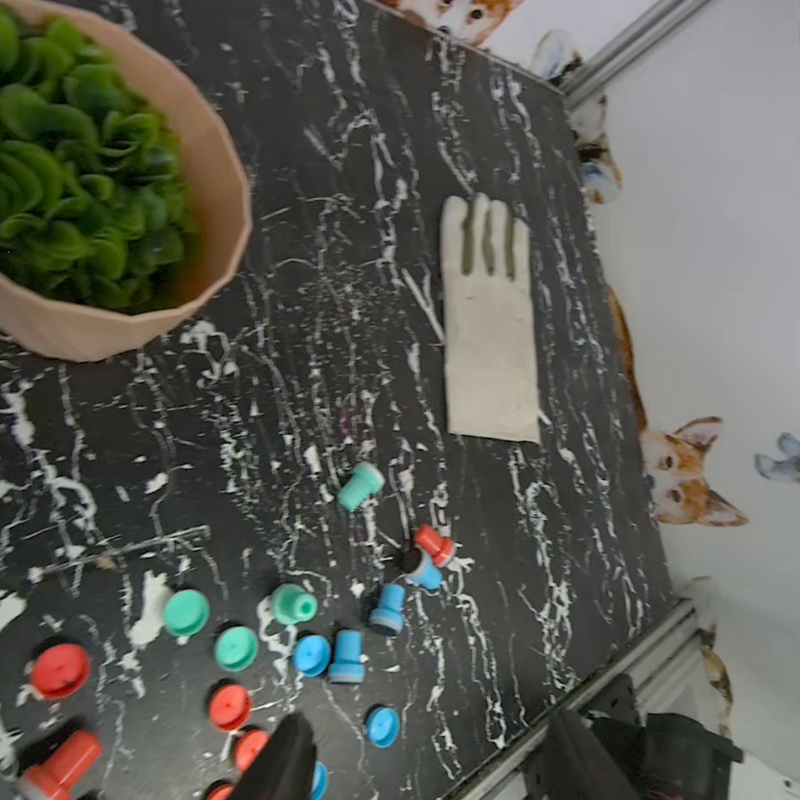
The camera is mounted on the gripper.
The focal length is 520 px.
[request] Measuring the green plant at (x=52, y=180)'s sideways offset from the gripper along the camera's left-to-right axis, is it positive or negative?
[reply] negative
[request] If the plant pot at (x=58, y=328) were slid sideways to the farther side edge of the photo, which edge would it reach, right or left?
[reply] right
[request] Relative to the green plant at (x=52, y=180), is steering to the left a move away from or toward it?
[reply] toward
